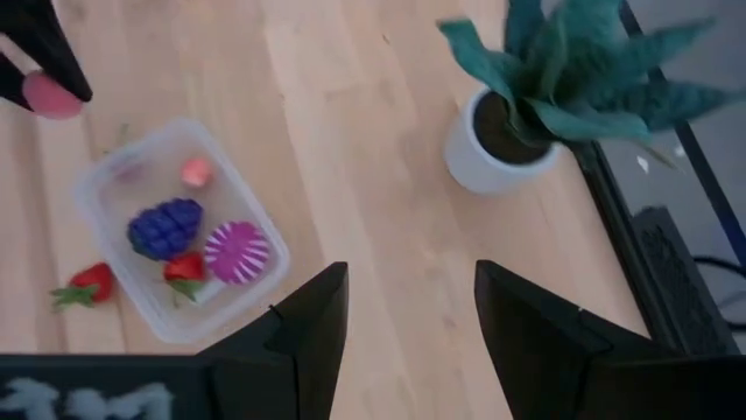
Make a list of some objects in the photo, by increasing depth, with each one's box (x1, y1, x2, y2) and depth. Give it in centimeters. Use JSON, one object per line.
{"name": "potted green plant", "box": [437, 0, 746, 194], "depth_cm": 26.7}
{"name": "red strawberry", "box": [51, 262, 114, 309], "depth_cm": 31.1}
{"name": "blue blackberry", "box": [127, 198, 203, 260], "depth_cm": 31.5}
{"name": "purple striped candy", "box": [204, 222, 270, 285], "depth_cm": 31.7}
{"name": "red strawberry", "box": [163, 252, 205, 301], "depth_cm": 32.0}
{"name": "clear plastic container", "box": [76, 119, 290, 343], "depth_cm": 36.6}

